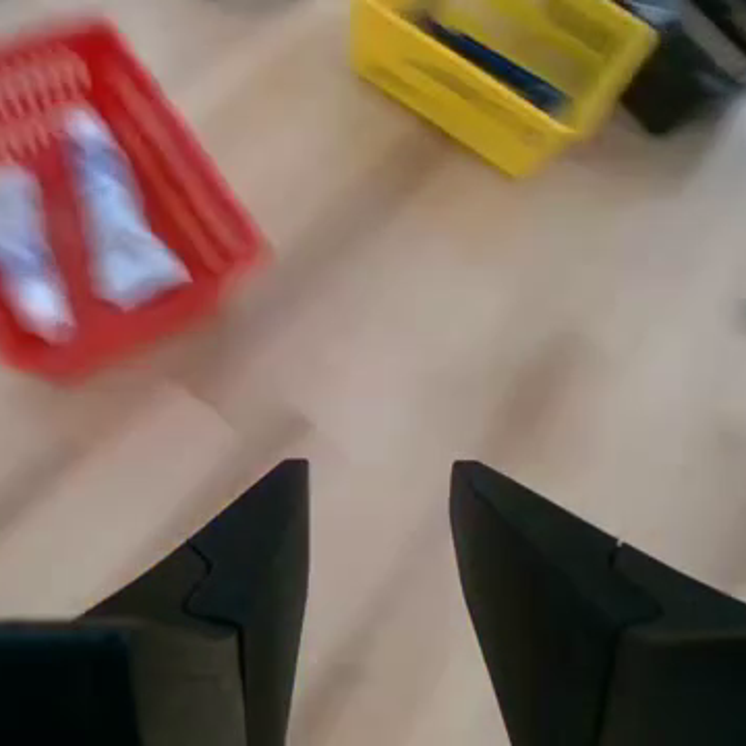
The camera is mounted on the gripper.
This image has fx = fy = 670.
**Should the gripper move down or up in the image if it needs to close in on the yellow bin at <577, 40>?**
up

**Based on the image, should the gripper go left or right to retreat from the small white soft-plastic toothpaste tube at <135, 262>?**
right

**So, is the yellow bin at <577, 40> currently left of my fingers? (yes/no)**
No

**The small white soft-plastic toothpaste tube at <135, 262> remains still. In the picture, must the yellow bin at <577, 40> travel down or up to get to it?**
down

